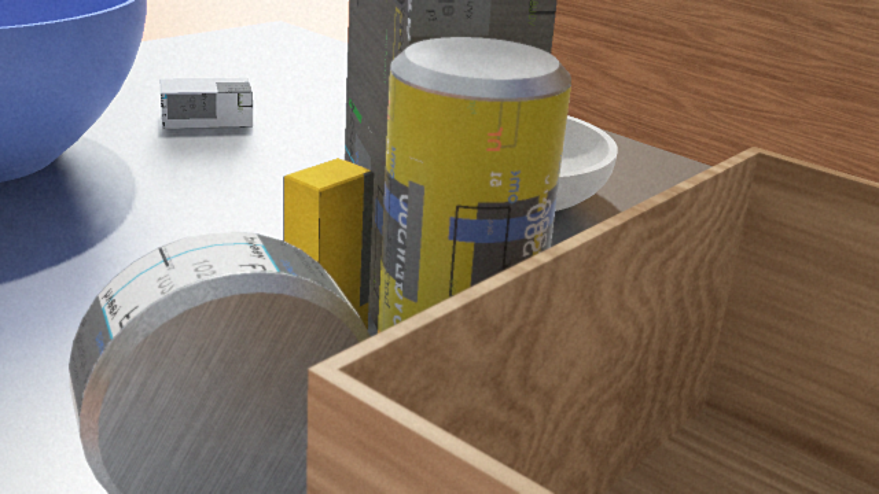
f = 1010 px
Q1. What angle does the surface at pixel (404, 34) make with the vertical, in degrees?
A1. 0

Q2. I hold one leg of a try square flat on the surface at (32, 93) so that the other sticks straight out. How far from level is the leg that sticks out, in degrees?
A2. 21

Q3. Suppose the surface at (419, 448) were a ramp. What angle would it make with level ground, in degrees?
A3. 90

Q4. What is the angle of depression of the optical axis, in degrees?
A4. 26

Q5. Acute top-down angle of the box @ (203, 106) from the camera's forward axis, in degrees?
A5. 73

